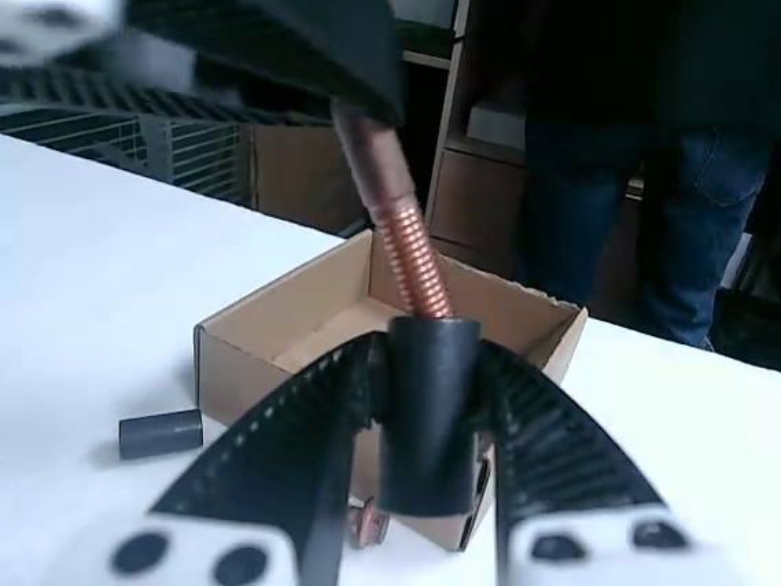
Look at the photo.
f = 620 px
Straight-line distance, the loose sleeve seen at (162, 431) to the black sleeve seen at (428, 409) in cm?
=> 20.4 cm
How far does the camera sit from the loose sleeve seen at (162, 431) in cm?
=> 27.8 cm
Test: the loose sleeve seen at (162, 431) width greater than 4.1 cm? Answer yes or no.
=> No
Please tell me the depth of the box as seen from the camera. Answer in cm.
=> 33.3 cm
